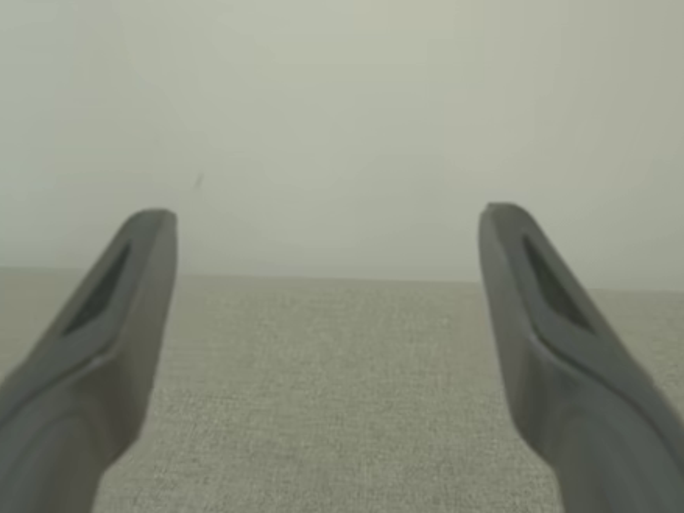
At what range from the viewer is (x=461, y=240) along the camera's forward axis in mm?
577

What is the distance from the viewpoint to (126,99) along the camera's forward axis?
550 mm

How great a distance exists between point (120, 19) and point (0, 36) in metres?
0.09

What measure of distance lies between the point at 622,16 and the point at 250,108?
0.27 m

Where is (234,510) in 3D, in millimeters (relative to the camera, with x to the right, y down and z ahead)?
(-38, 87, 279)

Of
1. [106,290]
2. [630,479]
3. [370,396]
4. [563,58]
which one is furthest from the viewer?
[563,58]

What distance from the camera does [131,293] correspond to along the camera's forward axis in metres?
0.09

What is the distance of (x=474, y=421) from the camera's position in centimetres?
32.4

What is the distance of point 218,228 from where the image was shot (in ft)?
1.95

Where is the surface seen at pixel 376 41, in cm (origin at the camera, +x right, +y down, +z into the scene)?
(2.2, -14.8, 51.2)

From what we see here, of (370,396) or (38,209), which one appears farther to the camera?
(38,209)

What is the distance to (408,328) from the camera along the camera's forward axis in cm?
39.0

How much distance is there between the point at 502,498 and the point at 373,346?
105mm

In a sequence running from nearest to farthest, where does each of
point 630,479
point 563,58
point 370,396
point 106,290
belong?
1. point 630,479
2. point 106,290
3. point 370,396
4. point 563,58

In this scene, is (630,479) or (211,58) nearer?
(630,479)

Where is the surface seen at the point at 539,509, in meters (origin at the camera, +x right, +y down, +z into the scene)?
(0.069, 0.088, 0.282)

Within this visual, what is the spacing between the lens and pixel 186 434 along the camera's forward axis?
31.4cm

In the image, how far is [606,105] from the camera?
518mm

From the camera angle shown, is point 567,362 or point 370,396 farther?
point 370,396

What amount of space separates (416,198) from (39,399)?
0.50 metres

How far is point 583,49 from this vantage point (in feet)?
1.64

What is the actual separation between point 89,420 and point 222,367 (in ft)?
0.92
